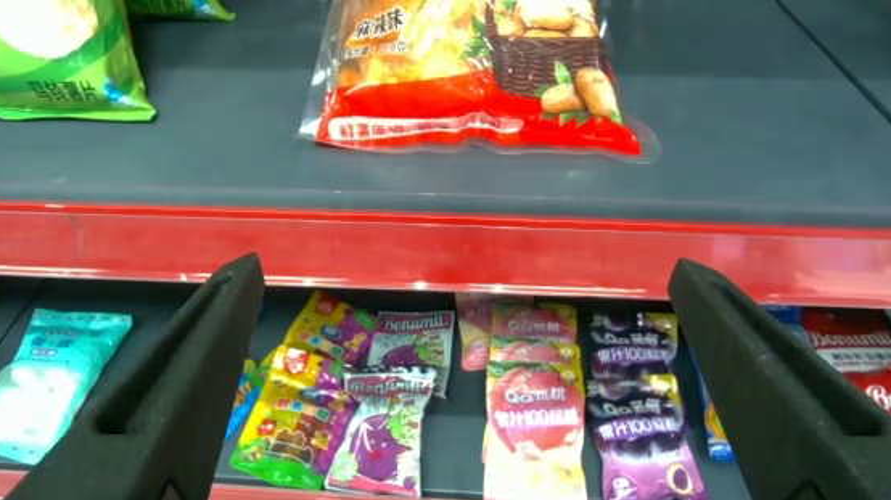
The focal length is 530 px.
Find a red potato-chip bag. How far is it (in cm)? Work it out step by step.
Pixel: (472, 73)
Edges: (314, 70), (615, 79)
Span in the image = √((615 - 314)² + (79 - 70)²) = 301 px
Physical span ≈ 16.6 cm
Distance = focal length × physical span / span in the image = 530 × 16.6 / 301 = 29.2 cm
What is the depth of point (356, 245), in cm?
26.7
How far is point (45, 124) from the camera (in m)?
0.318
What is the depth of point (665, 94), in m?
0.334
